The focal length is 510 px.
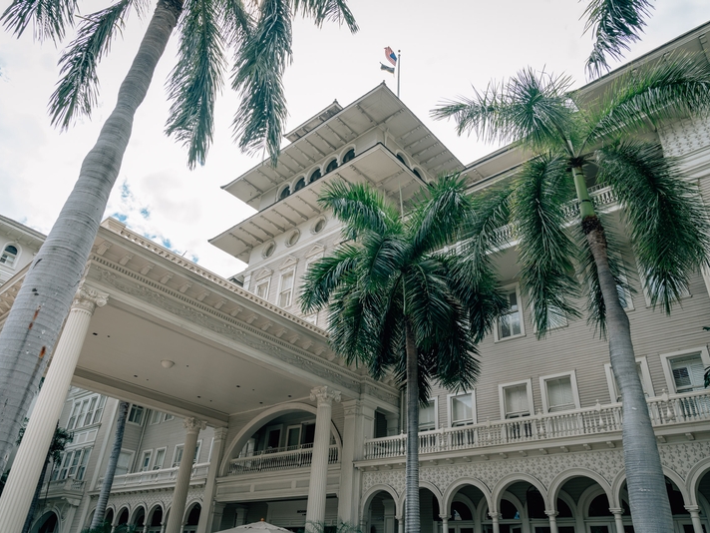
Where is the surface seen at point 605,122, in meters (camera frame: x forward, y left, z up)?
(12.07, -5.86, 3.37)

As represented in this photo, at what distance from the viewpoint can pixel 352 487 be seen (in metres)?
19.8

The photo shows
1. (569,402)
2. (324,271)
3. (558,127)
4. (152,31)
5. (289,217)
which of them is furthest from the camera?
(289,217)

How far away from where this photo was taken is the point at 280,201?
2966 centimetres

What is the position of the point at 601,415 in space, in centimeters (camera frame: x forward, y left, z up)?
(1556, -744, -450)

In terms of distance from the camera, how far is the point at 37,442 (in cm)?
1183

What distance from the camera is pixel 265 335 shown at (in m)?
18.5

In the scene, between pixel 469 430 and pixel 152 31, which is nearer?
pixel 152 31

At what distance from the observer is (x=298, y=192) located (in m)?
28.9

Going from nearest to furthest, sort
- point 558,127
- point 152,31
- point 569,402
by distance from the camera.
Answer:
point 152,31
point 558,127
point 569,402

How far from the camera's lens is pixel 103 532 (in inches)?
932

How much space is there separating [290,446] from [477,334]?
1448 cm

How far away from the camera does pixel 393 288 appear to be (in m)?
14.5

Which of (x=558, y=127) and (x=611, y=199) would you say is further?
(x=611, y=199)

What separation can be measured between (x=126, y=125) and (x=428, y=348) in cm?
961

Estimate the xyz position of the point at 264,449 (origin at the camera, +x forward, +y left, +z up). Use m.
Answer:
(25.70, 4.57, -9.25)

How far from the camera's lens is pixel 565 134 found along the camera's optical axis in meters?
12.4

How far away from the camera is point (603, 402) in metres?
17.2

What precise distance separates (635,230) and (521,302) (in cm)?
925

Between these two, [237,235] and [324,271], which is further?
[237,235]

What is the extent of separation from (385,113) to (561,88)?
53.6 ft

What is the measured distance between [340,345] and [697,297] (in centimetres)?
1175

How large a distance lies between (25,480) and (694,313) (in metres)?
19.4
